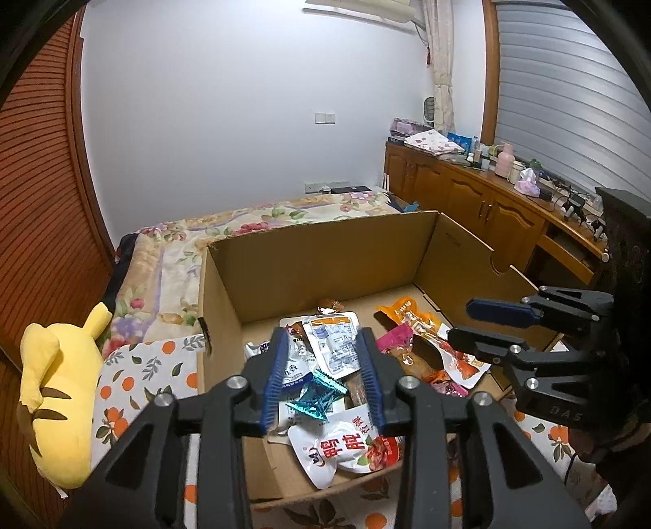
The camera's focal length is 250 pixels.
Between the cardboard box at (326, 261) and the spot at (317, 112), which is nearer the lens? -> cardboard box at (326, 261)
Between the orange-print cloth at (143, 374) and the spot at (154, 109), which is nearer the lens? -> orange-print cloth at (143, 374)
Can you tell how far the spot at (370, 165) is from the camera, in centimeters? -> 211.2
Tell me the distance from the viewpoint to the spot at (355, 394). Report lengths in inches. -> 8.5
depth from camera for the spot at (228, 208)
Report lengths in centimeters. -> 189.0
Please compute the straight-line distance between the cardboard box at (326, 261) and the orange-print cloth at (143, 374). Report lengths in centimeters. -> 27.6
